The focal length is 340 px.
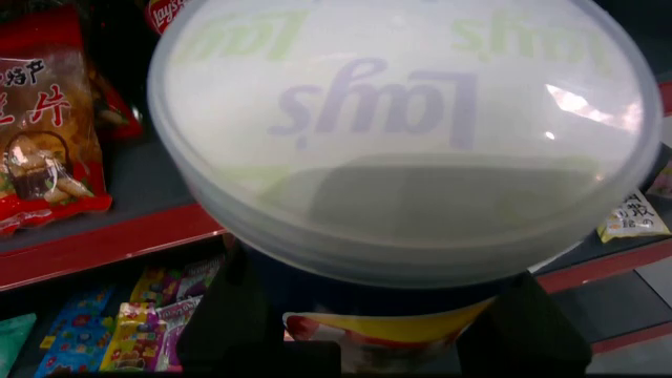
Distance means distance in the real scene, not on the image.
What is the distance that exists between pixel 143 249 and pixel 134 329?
47.2 cm

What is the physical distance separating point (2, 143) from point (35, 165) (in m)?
0.045

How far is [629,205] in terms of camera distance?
0.717 m

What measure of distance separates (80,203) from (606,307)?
4.193ft

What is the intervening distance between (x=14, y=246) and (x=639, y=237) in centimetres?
101.1

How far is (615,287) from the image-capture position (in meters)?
1.026

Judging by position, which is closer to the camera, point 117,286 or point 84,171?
point 84,171

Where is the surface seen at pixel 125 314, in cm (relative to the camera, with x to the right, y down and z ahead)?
(-45.6, 25.6, 73.2)

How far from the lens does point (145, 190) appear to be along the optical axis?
377 mm

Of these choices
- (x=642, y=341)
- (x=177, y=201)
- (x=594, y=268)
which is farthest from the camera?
(x=642, y=341)

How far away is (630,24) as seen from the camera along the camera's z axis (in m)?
0.443

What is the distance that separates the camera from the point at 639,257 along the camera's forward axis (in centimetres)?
68.4

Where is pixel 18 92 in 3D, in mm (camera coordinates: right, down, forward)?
(-363, -118, 386)

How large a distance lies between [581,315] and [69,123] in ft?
4.118

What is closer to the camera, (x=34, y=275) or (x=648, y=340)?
(x=34, y=275)

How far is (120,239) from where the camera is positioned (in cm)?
35.4

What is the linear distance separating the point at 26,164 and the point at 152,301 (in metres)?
0.469

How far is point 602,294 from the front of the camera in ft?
3.334

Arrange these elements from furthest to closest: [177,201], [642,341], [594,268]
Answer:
[642,341] > [594,268] > [177,201]

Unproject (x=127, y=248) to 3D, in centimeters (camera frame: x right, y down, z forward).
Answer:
(-21.9, 5.5, 35.5)

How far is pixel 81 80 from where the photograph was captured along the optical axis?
411mm

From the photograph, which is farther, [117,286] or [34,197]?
[117,286]

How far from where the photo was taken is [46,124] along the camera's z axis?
1.219 ft
